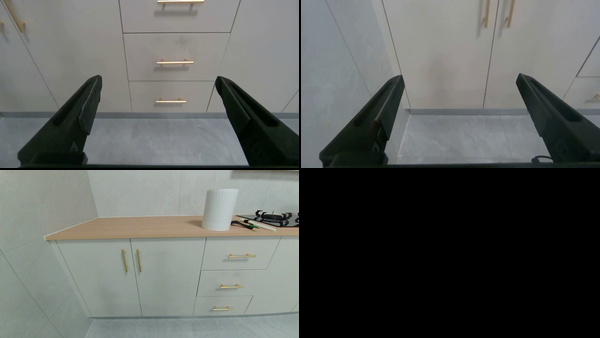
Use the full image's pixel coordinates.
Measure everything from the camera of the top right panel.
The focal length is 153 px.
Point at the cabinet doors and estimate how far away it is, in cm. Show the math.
Location: (497, 51)
Endpoints: (491, 54), (588, 54)
Span in pixels = 588 − 491 = 97 px
Actual span ≈ 39.5 cm
Distance from the camera = focal length × actual span ÷ span in pixels = 153 × 39.5 ÷ 97 = 62.3 cm
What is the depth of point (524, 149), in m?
0.737
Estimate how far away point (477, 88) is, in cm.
72.6
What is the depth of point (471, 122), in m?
0.864
